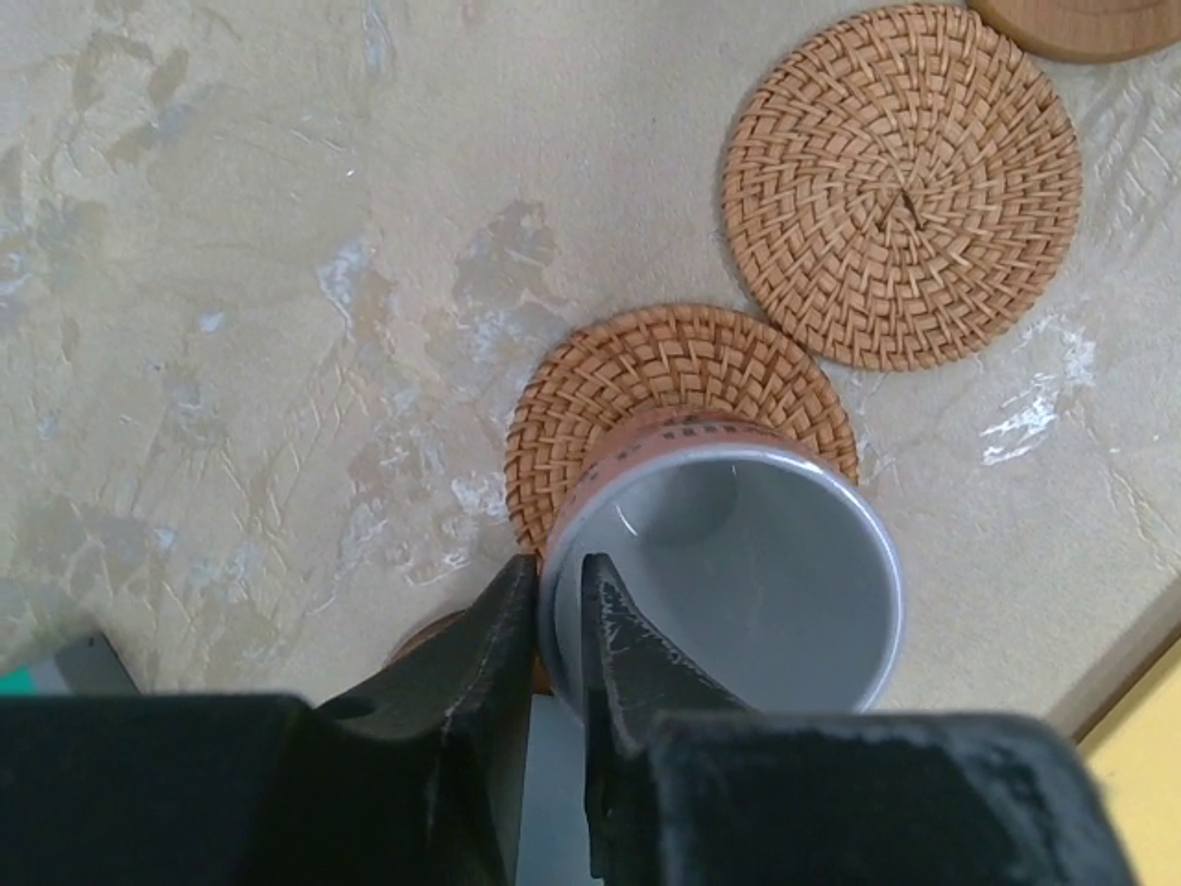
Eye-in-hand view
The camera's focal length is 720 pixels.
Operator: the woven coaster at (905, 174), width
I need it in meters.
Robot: Around 0.096 meters across.
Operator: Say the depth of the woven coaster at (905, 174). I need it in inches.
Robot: It's about 7.9 inches away.
